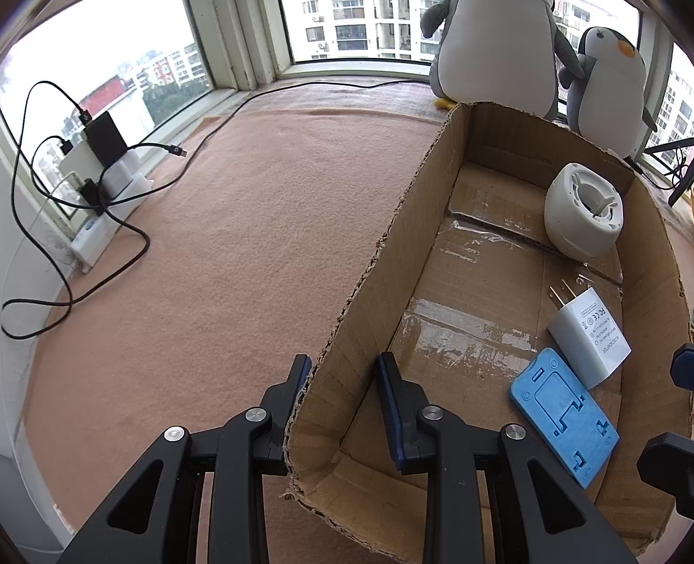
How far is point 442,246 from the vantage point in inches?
6.55

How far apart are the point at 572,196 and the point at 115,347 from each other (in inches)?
12.79

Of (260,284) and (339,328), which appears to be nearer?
(339,328)

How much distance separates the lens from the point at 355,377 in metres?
0.102

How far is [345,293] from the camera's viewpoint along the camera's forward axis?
15.8cm

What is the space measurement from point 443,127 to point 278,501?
0.220m

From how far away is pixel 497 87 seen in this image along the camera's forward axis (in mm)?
235

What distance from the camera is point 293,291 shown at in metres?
0.162

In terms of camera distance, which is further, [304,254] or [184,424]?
[304,254]

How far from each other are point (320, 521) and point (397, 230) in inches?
5.41

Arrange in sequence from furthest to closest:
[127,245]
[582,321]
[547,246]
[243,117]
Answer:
[243,117] → [127,245] → [547,246] → [582,321]

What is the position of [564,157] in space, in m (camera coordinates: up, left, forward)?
(0.105, -0.180, 0.159)

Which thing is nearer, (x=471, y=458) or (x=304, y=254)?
(x=471, y=458)

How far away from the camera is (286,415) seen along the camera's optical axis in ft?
0.246

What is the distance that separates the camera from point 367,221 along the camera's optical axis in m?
0.187

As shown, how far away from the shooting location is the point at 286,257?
0.581 ft

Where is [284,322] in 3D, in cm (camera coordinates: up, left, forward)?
(-2.3, 3.5, 15.2)

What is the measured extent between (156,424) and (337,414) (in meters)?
0.122

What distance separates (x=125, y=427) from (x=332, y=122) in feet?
1.138

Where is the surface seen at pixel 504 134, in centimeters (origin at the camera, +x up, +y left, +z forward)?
(12.4, -13.0, 17.9)

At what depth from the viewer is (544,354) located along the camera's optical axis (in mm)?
113

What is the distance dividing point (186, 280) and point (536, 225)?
10.23 inches

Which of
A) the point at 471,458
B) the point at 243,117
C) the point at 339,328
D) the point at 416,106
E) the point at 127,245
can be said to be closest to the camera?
the point at 471,458
